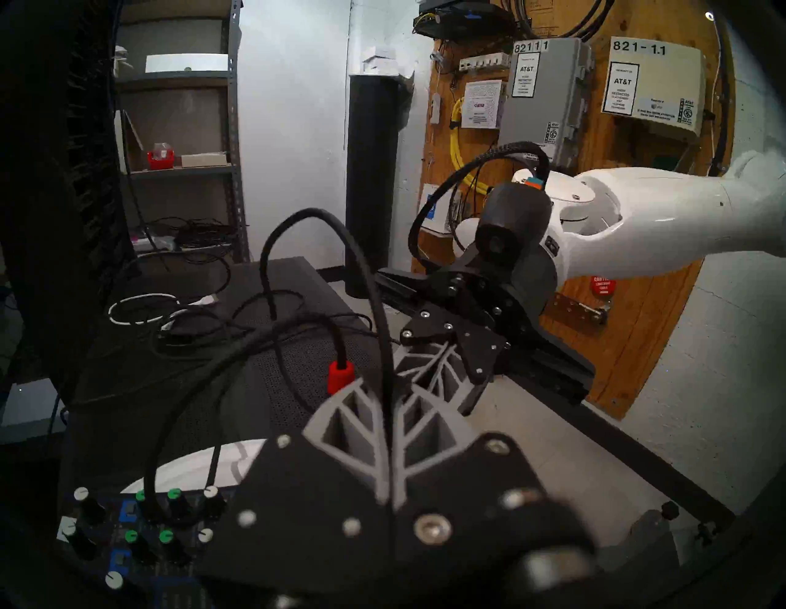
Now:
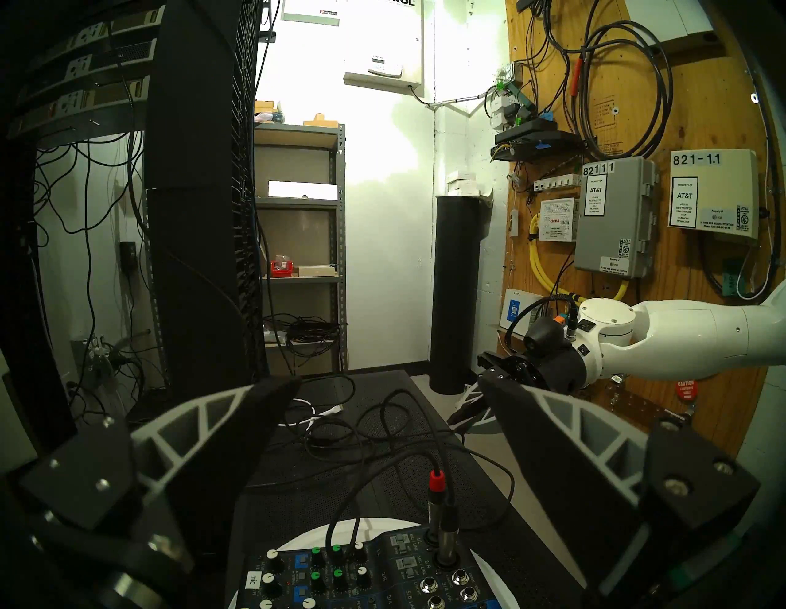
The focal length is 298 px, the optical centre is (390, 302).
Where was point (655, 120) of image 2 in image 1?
[596, 8]
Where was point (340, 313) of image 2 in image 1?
[237, 211]
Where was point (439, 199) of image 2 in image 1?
[353, 79]
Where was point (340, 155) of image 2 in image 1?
[234, 21]
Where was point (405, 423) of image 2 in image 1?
[298, 310]
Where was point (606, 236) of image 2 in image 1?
[533, 120]
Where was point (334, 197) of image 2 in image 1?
[224, 67]
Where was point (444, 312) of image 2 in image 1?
[358, 212]
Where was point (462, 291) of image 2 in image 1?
[378, 187]
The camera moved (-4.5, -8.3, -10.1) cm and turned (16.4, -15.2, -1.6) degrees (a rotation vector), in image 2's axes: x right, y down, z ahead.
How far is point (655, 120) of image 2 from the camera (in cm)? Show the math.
Same point in image 1: (596, 8)
Lens distortion: too large to triangulate
Depth ≈ 74.2 cm
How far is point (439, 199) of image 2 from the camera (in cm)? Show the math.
Same point in image 1: (353, 79)
Lens distortion: too large to triangulate
Depth ≈ 179.0 cm
